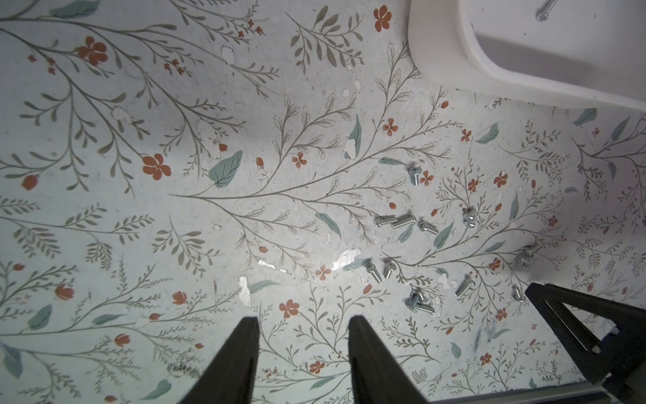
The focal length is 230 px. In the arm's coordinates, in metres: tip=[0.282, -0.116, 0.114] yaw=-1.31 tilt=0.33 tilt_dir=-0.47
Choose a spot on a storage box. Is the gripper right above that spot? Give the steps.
Storage box: pixel (447, 52)
Spot straight below the gripper: (281, 233)
Error right in the picture ≈ 0.108 m
Error up in the picture ≈ 0.125 m
Picture right, in the arm's axes = (cos(yaw), sin(yaw)) = (cos(-1.31), sin(-1.31)) = (0.258, -0.966)
Picture up, in the arm's axes = (-sin(yaw), cos(yaw)) = (0.966, 0.258)
Move = error right × picture right + error up × picture up = 0.108 × (0.258, -0.966) + 0.125 × (0.966, 0.258) = (0.149, -0.072) m
Goal = tip + move = (0.282, -0.116) + (0.149, -0.072) = (0.431, -0.188) m
Distance to move = √(0.149² + (-0.072)²) = 0.165 m
Lined up (within 0.02 m)? 0.165 ≥ 0.02, so no
